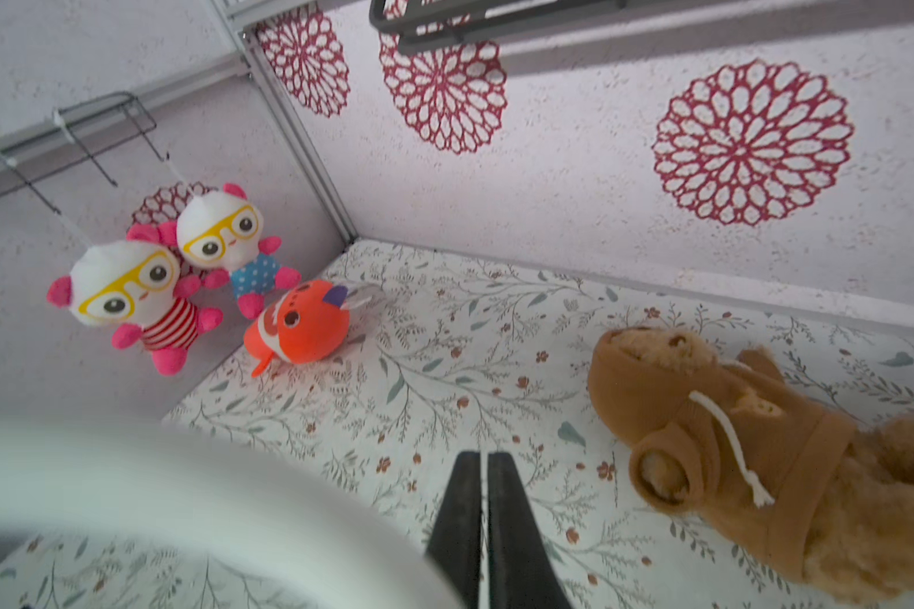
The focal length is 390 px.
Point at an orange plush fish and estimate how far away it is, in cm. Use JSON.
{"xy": [302, 326], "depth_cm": 52.5}
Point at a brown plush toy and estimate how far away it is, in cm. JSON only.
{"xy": [880, 513], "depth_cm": 21.9}
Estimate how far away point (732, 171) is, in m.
0.415
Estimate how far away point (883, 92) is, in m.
0.319
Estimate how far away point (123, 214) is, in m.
0.574
